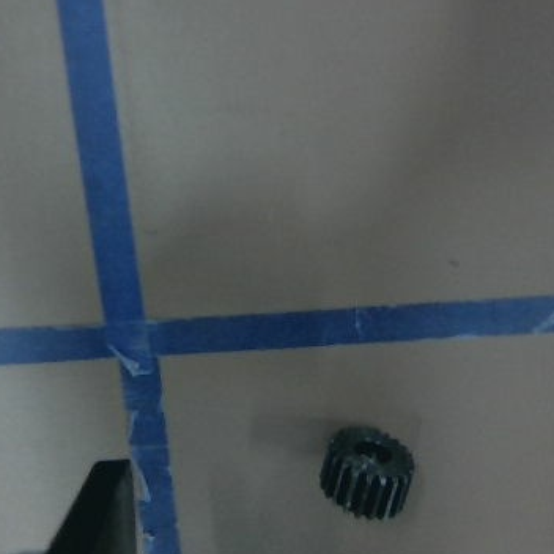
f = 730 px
Q1. Depth of the gear seen at 369,466 from the viewer? A rough figure will do.
A1. 7 inches

Q2. Tell me if the gear seen at 369,466 would slide into a 0.4 inches opening without touching the sides. (yes/no)
A2. no

